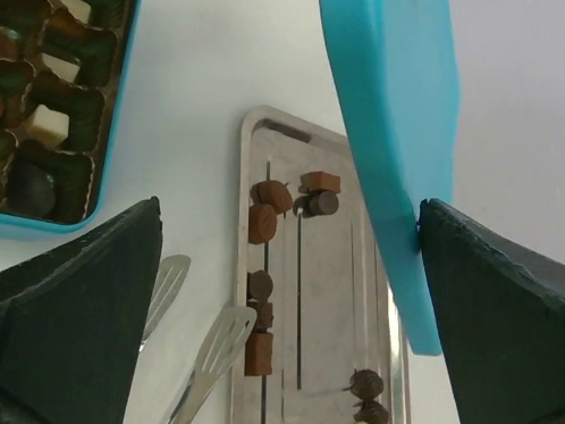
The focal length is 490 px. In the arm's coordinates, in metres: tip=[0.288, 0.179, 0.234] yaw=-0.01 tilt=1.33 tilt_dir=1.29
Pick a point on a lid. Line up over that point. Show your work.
Lid: at (385, 0)
Spot straight below the gripper: (288, 208)
Error right in the picture: about -0.029 m (measured parallel to the ground, though from here the point appears right of the landing spot)
Error up in the picture: about 0.033 m
Picture right, in the arm's axes = (cos(yaw), sin(yaw)) = (cos(-0.01), sin(-0.01)) = (1.000, -0.010)
Picture up, in the arm's axes = (-sin(yaw), cos(yaw)) = (0.010, 1.000)
Move = error right * picture right + error up * picture up = -0.029 * (1.000, -0.010) + 0.033 * (0.010, 1.000) = (-0.029, 0.033) m
Goal = tip + move = (0.288, 0.179) + (-0.029, 0.033) = (0.259, 0.212) m
Distance to move = sqrt((-0.029)^2 + 0.033^2) = 0.044 m
Lined up before moving (within 0.02 m)? 0.044 >= 0.02, so no
